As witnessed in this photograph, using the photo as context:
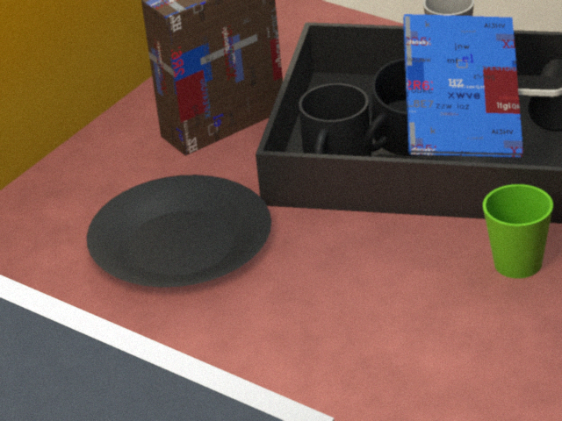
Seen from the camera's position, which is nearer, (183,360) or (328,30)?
(183,360)

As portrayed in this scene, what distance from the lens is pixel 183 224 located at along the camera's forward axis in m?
2.181

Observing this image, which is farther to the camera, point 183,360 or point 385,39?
point 385,39

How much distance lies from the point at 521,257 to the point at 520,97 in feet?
1.207

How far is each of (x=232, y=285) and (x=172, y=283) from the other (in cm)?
6.9

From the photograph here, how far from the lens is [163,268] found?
83.25 inches

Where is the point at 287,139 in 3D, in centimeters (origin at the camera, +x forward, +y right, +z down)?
(229.6, 0.8, -8.8)

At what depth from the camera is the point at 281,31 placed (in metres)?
2.526

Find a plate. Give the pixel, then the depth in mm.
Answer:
(178, 231), 2170 mm

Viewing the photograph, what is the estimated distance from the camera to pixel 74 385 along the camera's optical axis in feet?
4.812

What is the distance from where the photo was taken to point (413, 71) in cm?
220.2

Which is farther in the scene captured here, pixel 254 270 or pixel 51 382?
pixel 254 270

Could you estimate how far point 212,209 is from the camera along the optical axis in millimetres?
2196

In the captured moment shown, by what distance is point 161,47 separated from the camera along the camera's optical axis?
223.0 centimetres

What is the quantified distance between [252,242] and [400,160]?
0.195 metres

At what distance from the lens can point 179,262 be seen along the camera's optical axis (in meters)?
2.122

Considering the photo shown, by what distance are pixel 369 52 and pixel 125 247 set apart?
0.456 metres

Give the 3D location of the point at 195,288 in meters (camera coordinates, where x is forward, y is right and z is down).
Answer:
(2.088, -0.097, 0.088)

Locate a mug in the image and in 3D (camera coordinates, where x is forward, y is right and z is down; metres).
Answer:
(335,120), at (2.193, 0.064, -0.107)
